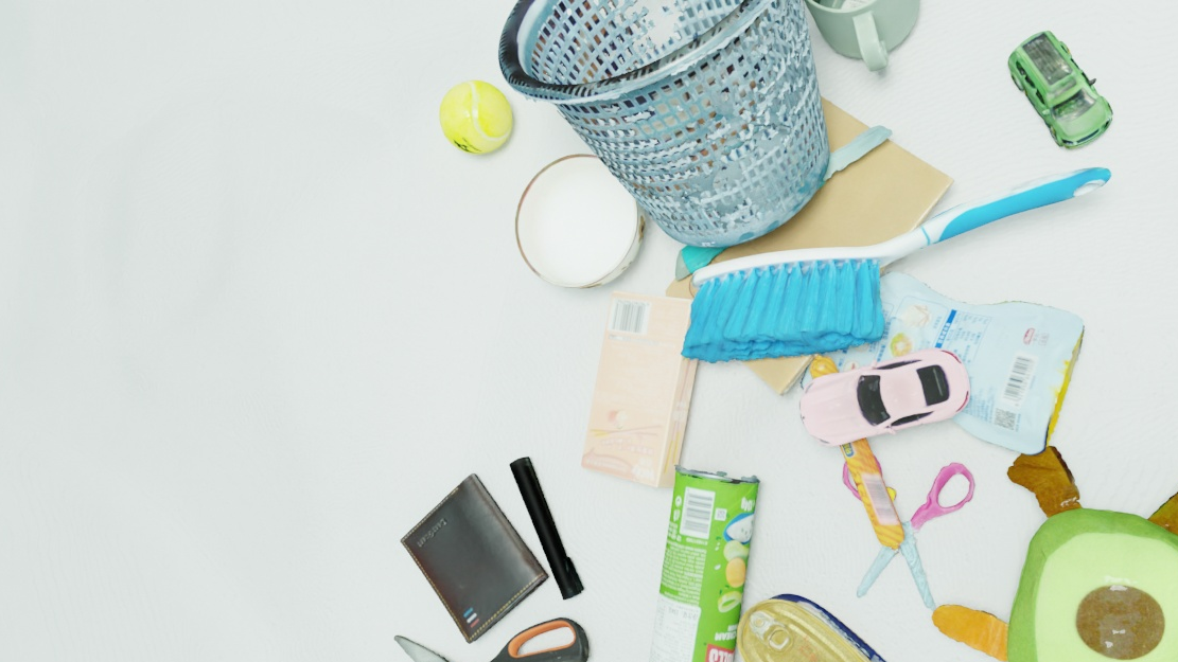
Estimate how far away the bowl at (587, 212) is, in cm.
83.8
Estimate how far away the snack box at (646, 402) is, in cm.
82.0
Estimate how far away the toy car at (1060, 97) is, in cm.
71.4
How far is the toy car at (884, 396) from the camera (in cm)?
70.7
